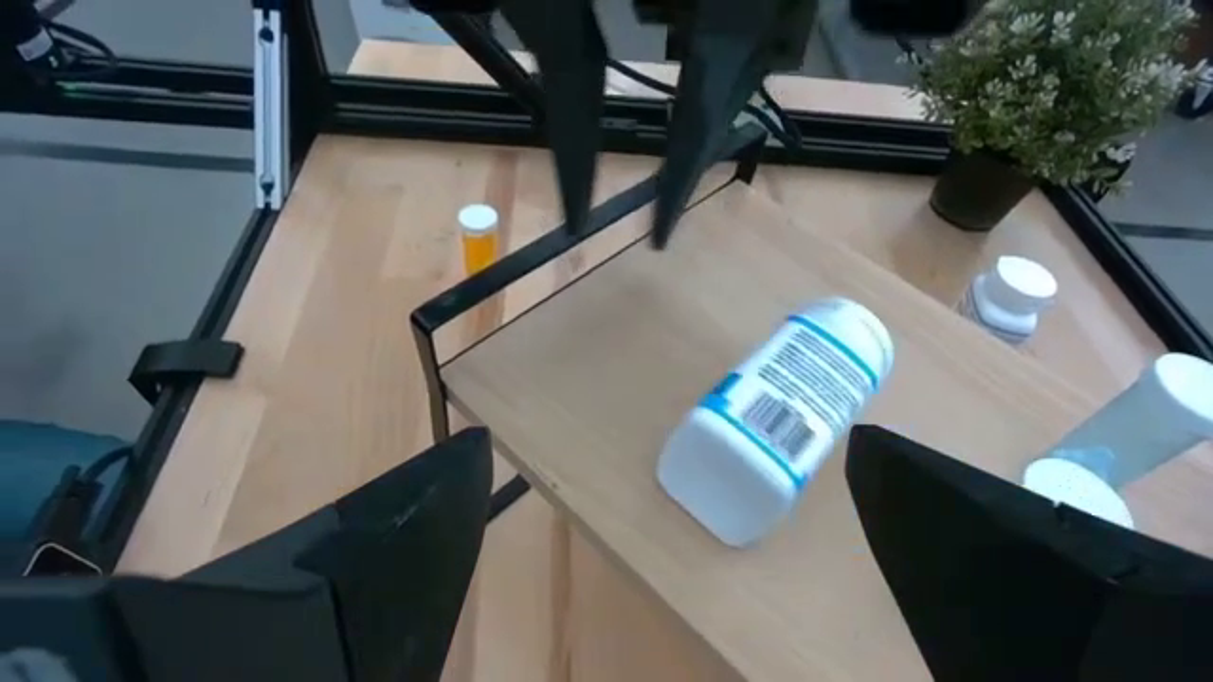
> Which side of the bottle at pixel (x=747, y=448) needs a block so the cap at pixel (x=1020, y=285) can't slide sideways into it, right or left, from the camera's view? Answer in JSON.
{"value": "right"}
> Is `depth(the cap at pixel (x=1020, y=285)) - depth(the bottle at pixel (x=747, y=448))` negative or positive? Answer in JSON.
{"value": "positive"}
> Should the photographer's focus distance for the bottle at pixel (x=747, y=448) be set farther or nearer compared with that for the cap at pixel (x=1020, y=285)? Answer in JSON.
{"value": "nearer"}
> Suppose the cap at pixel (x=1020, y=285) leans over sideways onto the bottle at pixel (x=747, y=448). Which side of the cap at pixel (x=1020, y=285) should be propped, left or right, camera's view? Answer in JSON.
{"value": "left"}
